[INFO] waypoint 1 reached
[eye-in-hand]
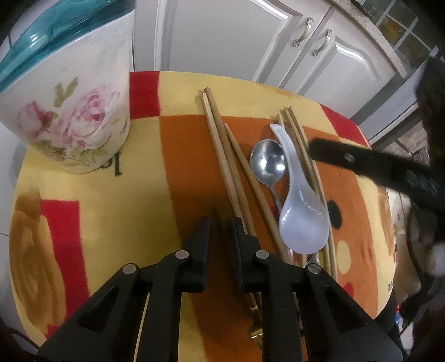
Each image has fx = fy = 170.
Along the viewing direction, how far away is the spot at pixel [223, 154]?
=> That's 151 mm.
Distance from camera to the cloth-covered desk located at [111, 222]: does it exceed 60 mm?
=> yes
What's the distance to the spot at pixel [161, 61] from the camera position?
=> It's roughly 351 mm from the lens.
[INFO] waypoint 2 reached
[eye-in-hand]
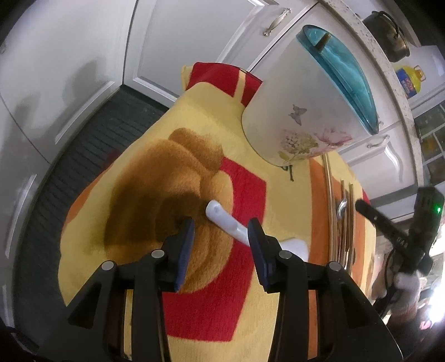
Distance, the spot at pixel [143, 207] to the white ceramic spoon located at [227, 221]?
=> It's about 66 mm.
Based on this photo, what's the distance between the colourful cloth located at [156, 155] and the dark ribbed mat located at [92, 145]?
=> Roughly 599 mm.
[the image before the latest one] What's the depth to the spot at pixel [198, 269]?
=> 72 mm from the camera.
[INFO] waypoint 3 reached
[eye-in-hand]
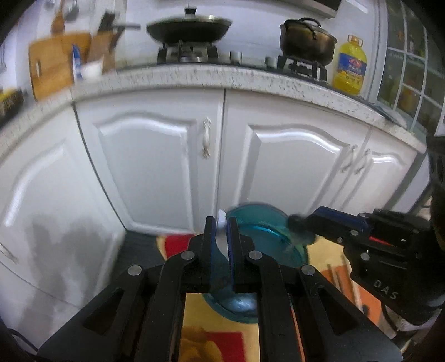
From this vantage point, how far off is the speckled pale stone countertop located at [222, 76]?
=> Maybe 296 mm.
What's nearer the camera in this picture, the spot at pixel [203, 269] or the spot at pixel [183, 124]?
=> It's the spot at pixel [203, 269].
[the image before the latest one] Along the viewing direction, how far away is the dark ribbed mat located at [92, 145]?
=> Maybe 515 mm.
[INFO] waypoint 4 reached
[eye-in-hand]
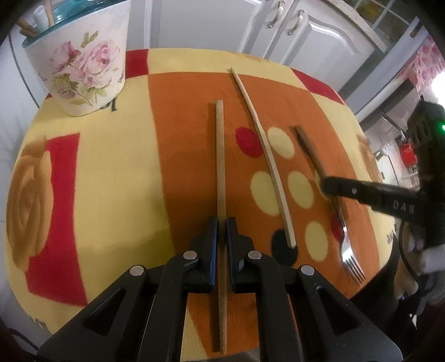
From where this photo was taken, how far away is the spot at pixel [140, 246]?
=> About 110 mm.
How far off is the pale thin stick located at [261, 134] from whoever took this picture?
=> It's roughly 170 mm from the lens.
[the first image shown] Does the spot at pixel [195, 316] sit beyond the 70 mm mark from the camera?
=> yes
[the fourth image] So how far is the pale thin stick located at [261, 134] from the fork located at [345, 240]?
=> Roughly 155 mm.
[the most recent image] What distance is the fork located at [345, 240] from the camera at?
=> 151 mm, roughly.
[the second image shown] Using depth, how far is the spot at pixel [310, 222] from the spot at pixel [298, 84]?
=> It comes to 162 mm.
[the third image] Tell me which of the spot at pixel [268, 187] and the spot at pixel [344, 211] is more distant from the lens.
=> The spot at pixel [344, 211] is more distant.
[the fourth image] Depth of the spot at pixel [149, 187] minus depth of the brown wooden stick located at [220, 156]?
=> Estimated -22 mm.
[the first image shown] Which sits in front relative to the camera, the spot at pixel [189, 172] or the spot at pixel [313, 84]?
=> The spot at pixel [189, 172], I think.
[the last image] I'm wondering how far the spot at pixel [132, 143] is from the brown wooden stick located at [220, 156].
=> Best guess: 81 mm.
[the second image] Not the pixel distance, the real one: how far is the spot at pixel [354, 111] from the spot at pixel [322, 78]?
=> It's about 32 mm.
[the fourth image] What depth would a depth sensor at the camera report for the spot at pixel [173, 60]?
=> Roughly 196 mm from the viewpoint.
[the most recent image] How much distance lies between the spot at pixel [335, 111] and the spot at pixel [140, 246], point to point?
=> 360 mm
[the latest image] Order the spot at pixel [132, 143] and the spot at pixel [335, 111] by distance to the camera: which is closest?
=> The spot at pixel [132, 143] is in front.
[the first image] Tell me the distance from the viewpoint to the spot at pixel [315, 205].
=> That's 138 mm.
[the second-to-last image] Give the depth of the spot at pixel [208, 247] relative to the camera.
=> The depth is 91 mm.
